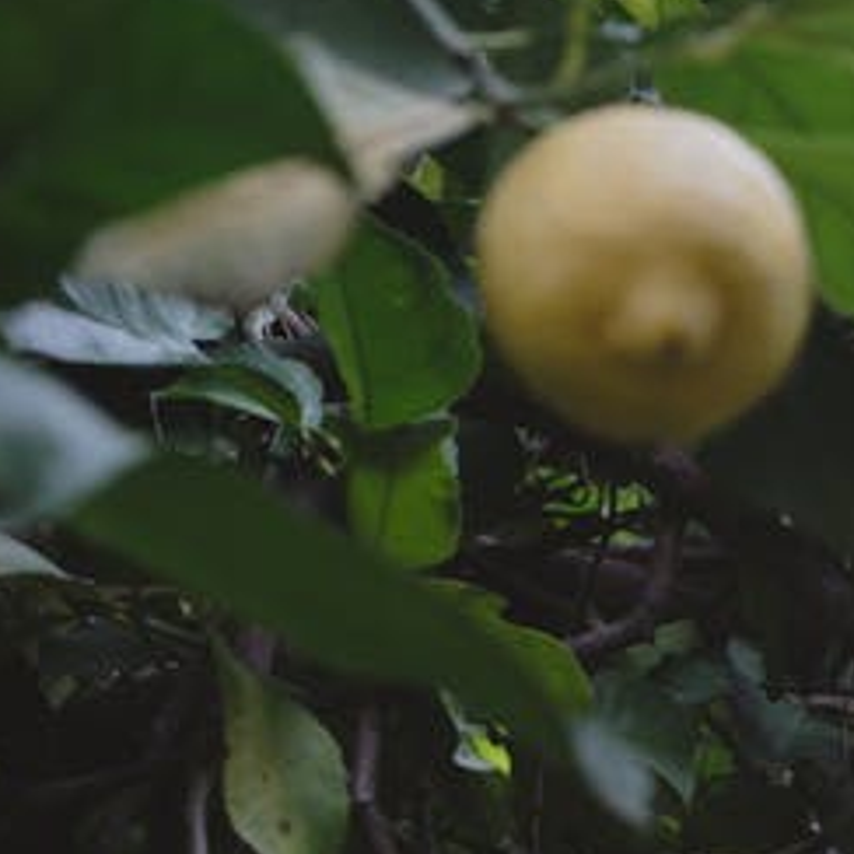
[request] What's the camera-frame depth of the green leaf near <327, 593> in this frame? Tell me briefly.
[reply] Somewhere near 620mm.
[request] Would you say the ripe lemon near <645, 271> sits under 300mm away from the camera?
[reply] No.
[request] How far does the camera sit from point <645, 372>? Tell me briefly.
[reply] It's 650mm away.
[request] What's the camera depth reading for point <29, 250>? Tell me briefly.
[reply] 626mm from the camera.
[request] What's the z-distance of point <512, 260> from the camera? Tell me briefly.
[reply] About 656mm from the camera.
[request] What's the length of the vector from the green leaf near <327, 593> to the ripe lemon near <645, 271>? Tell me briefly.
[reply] The distance is about 85mm.
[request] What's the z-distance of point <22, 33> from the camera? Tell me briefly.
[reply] Approximately 611mm.
